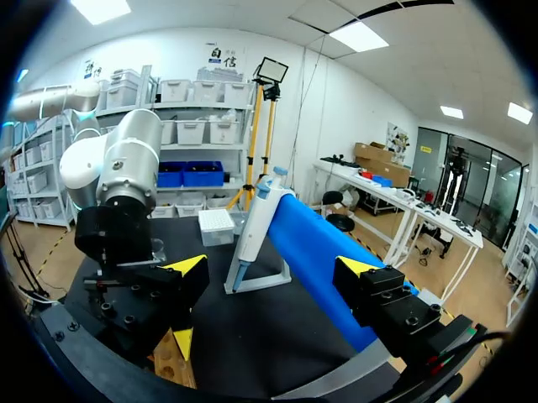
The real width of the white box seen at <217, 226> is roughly 104 millimeters.
